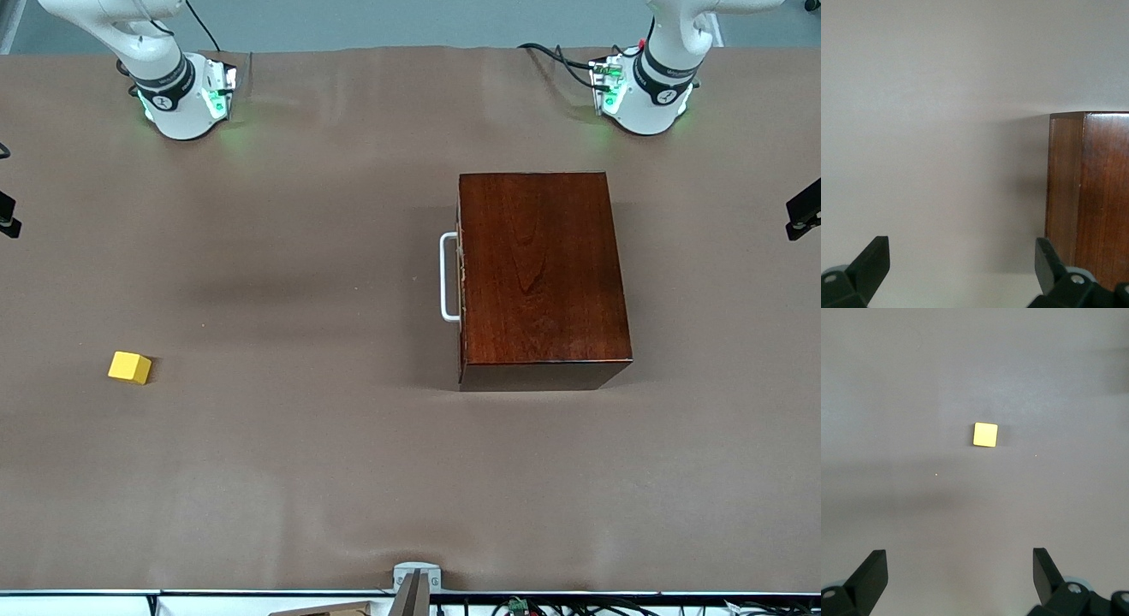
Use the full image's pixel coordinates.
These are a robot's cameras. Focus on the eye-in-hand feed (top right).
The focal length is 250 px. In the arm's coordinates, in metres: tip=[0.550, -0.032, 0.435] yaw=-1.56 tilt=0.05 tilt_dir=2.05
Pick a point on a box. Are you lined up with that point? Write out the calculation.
Box: at (1117, 205)
Spot straight below the gripper: (982, 161)
Offset right in the image ≈ 0.218 m
Offset up in the image ≈ -0.044 m
Image right, in the arm's axes = (cos(yaw), sin(yaw)) = (cos(-1.56), sin(-1.56)) = (0.011, -1.000)
Image up, in the arm's axes = (-sin(yaw), cos(yaw)) = (1.000, 0.011)
Move = offset right × image right + offset up × image up = 0.218 × (0.011, -1.000) + (-0.044) × (1.000, 0.011) = (-0.042, -0.218) m
Goal = tip + move = (0.550, -0.032) + (-0.042, -0.218) = (0.508, -0.250) m
Distance to move = √((-0.042)² + (-0.218)²) = 0.222 m
Lined up (within 0.02 m)? 0.222 ≥ 0.02, so no
